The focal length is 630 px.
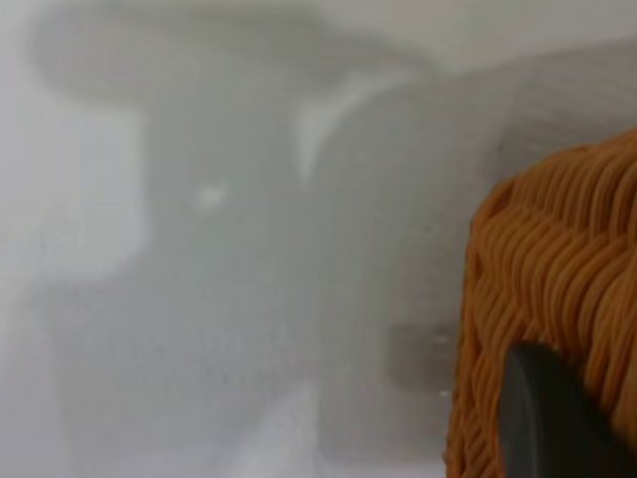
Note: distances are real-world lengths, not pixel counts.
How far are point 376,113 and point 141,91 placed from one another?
7.9 centimetres

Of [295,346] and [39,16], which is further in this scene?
[295,346]

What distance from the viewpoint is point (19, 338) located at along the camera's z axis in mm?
206

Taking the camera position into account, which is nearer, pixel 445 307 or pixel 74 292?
pixel 74 292

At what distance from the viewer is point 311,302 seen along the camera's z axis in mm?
227

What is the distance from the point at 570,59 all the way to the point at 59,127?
0.177m

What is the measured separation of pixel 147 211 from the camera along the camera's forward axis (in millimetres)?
209

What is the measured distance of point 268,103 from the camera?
0.214 m

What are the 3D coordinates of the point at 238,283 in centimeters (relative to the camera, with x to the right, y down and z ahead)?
(-2.8, 1.5, 22.0)

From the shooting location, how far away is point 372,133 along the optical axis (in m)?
0.224

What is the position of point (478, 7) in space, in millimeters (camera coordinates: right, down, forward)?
(56, -82, 226)

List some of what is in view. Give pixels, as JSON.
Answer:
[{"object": "weave", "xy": [569, 259]}]

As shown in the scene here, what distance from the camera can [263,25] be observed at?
0.209 meters

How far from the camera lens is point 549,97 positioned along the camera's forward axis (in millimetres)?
234

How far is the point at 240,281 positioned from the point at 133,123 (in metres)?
0.063

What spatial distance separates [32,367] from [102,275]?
1.45 inches

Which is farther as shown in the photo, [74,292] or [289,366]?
[289,366]

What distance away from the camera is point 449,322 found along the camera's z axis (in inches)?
9.49
